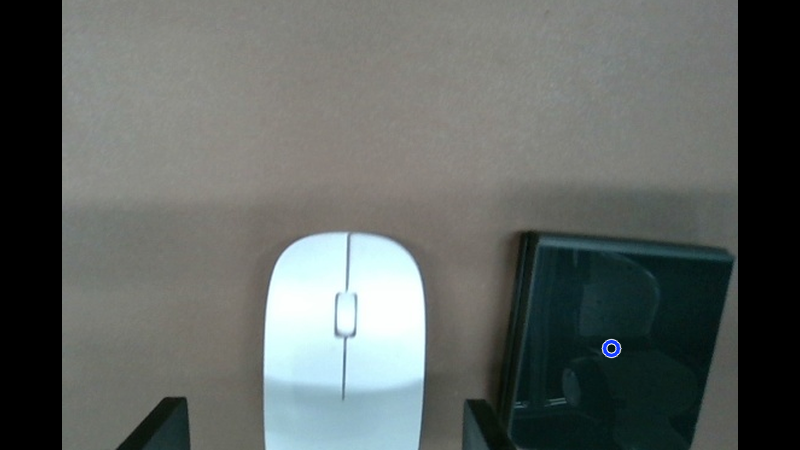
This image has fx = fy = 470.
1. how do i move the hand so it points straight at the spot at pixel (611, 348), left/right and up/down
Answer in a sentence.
10.3 cm right and 2.7 cm up should do it.
